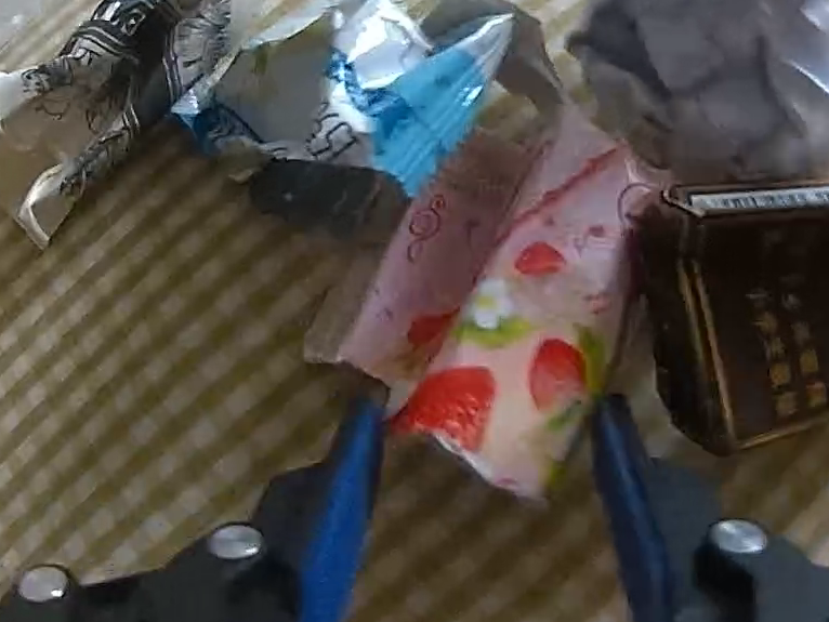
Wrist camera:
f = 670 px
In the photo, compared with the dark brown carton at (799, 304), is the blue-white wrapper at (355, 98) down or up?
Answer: up
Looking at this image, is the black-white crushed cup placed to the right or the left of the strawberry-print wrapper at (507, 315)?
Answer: left
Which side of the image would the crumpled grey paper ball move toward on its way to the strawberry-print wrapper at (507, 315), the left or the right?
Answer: left
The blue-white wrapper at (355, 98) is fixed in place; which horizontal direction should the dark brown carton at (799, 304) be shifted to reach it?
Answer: left
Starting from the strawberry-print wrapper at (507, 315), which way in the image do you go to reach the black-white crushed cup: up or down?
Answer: up
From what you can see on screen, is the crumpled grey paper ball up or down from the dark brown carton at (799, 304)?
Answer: up
